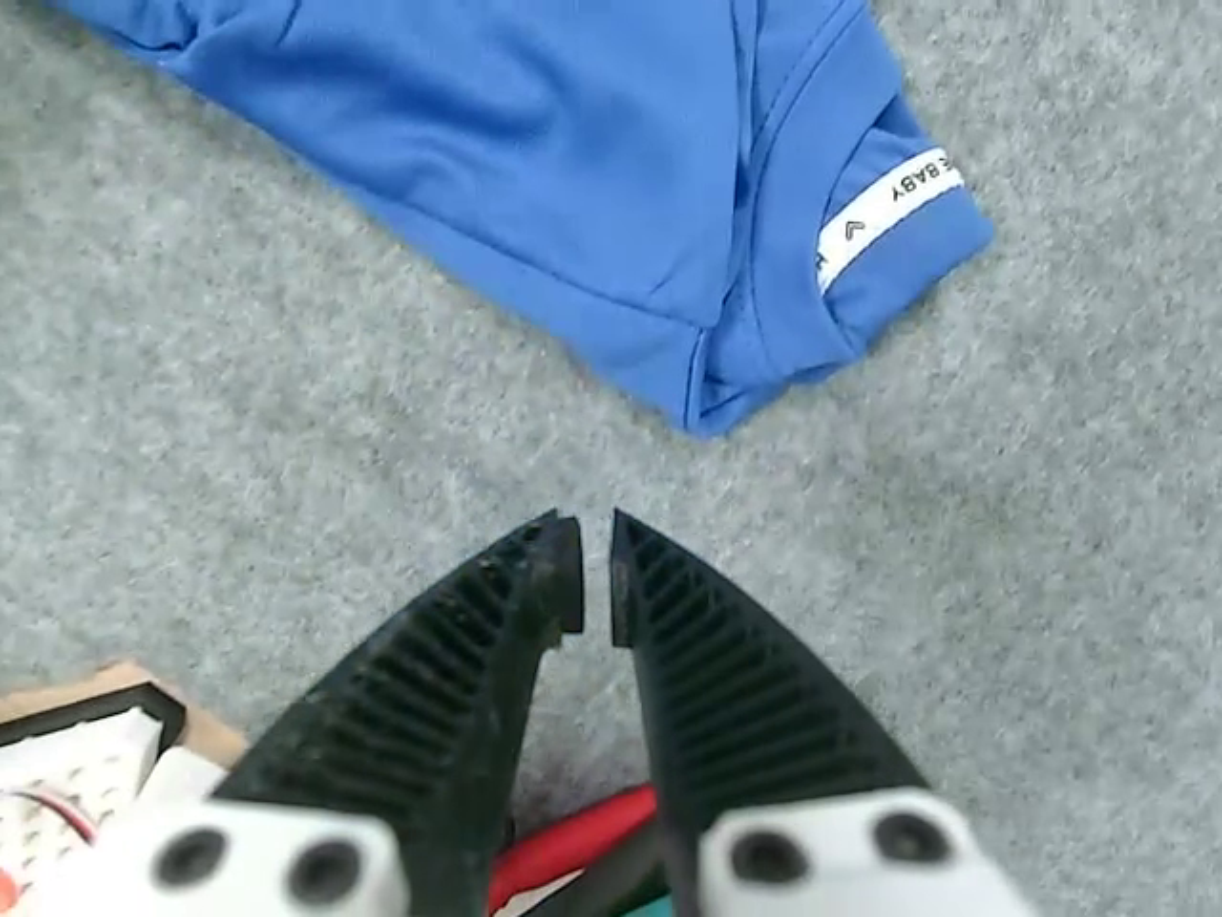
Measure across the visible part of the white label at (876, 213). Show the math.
Actual size ≈ 1.1 cm
Opposite edges: (861, 194), (889, 230)
Size in the image = √((889 - 861)² + (230 - 194)²) = 46 px
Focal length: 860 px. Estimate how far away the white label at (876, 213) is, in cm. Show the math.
Distance from the camera = focal length × actual size / size in the image = 860 × 1.1 / 46 = 20.6 cm
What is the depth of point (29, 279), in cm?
21.5
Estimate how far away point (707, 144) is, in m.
0.196
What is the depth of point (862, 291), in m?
0.213
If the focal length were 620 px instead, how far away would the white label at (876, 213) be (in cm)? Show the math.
Distance from the camera = focal length × actual size / size in the image = 620 × 1.1 / 46 = 14.8 cm
